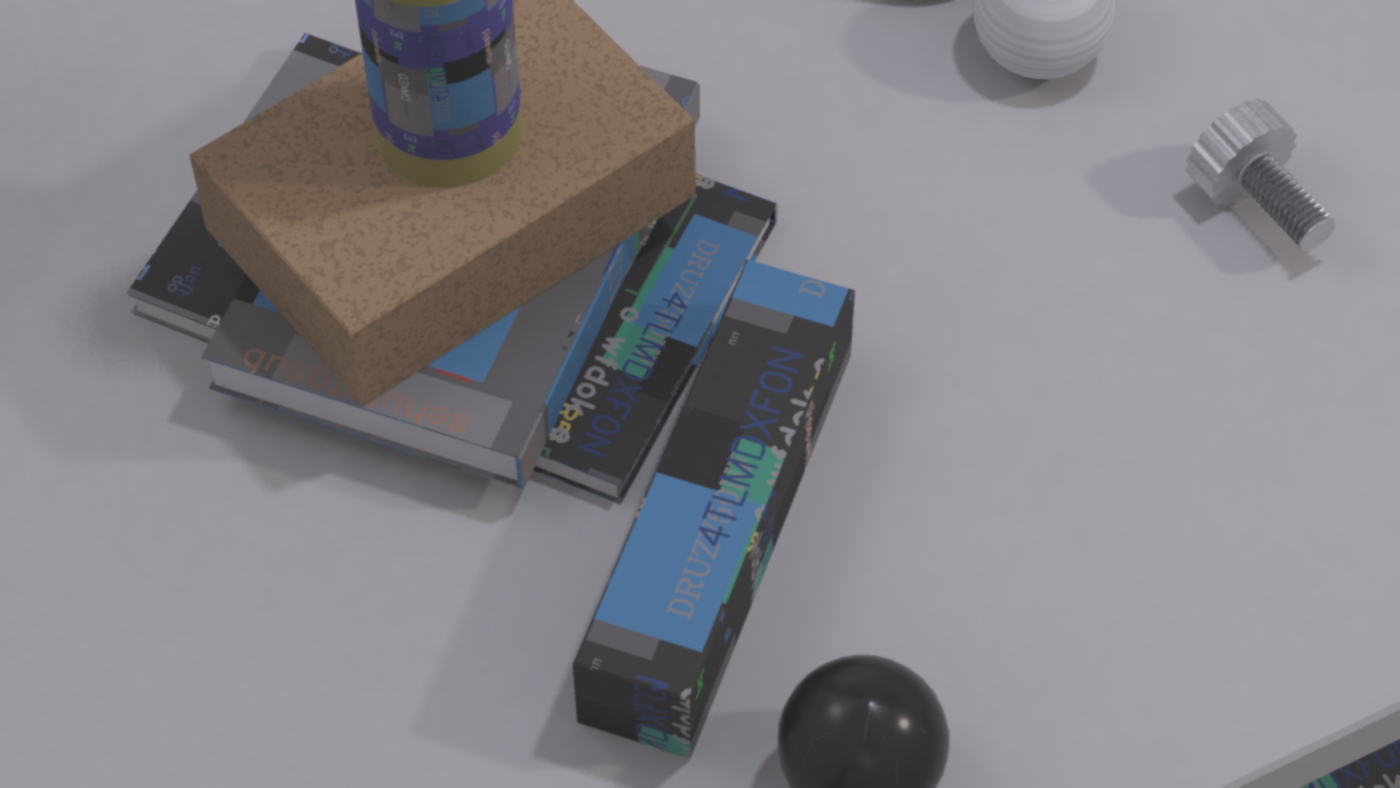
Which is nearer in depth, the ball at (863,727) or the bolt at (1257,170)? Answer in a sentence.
Measured from the camera, the closer of the ball at (863,727) and the bolt at (1257,170) is the ball.
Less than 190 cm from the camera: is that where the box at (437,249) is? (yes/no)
Yes
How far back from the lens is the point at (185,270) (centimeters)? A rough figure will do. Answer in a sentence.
Relative to the camera, the point at (185,270) sits at a depth of 109 cm.
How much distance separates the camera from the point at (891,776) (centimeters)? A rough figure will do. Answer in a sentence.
The distance between the lens and the point at (891,776) is 94 cm.
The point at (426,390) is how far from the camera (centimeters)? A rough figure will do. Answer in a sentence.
The point at (426,390) lies at roughly 104 cm from the camera.
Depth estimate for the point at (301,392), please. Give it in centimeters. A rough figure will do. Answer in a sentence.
From where the picture was taken, the point at (301,392) is about 104 cm away.
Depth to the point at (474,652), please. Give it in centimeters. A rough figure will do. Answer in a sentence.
In camera coordinates, the point at (474,652) has a depth of 102 cm.
